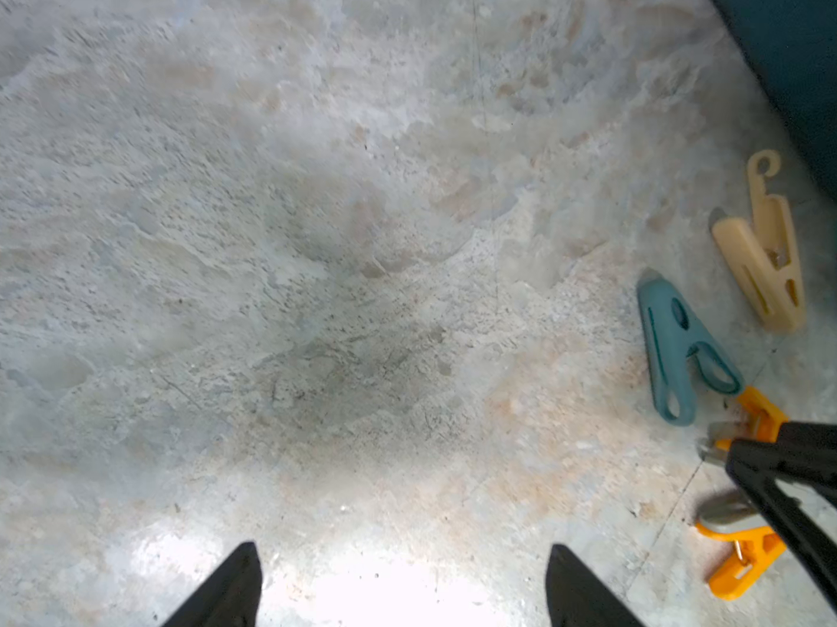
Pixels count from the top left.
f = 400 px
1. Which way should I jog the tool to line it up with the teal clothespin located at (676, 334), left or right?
right
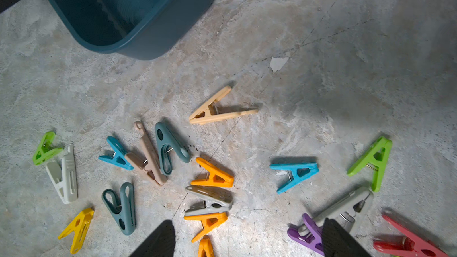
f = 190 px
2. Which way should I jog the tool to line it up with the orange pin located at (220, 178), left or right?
left
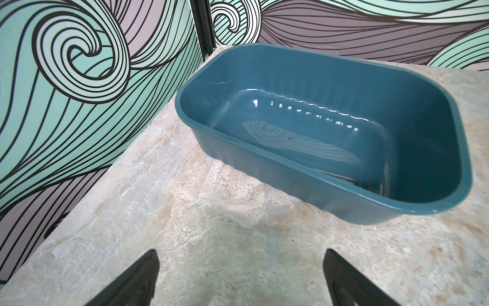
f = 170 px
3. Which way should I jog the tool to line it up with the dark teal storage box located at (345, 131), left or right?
right
